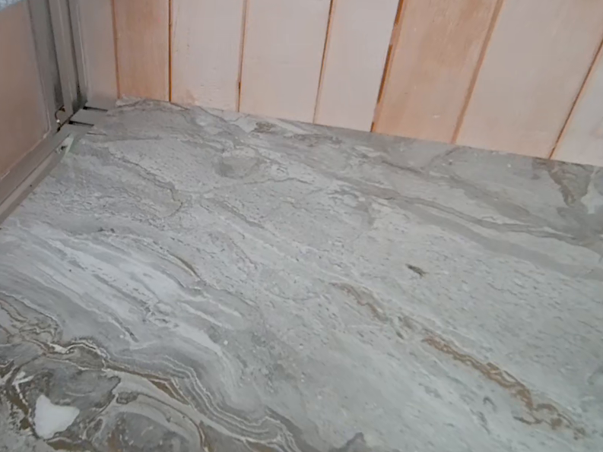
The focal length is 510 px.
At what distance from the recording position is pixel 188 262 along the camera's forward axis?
0.282 metres

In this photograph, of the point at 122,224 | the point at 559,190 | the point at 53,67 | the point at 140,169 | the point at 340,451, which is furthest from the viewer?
the point at 53,67

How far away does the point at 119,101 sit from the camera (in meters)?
0.419

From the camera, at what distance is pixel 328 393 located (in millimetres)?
236

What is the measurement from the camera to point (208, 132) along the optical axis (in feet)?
1.277

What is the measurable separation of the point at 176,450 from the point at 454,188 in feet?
0.827

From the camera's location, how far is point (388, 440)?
22.4 cm

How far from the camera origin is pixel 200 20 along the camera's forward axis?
422 mm

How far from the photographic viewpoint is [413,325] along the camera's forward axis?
0.275 m

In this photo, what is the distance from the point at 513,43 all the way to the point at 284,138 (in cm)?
17.1

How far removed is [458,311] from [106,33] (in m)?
0.352

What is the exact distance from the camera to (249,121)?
41.0cm

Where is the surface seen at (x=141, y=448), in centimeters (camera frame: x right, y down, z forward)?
(-6.6, 8.6, 19.8)

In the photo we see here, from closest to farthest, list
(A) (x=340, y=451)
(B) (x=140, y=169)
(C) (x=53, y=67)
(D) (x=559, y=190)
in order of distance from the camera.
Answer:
(A) (x=340, y=451) < (B) (x=140, y=169) < (D) (x=559, y=190) < (C) (x=53, y=67)

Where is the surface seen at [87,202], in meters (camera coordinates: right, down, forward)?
(-0.139, -0.014, 0.309)

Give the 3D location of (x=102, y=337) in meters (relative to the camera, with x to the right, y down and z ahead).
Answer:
(-0.098, 0.052, 0.234)

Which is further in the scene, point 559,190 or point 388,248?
point 559,190

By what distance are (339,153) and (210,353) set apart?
0.645 ft

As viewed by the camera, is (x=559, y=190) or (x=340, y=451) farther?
(x=559, y=190)

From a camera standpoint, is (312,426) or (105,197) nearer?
(312,426)

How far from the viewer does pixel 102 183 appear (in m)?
0.326

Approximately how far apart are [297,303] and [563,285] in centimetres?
14.5

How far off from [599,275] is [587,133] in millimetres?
152
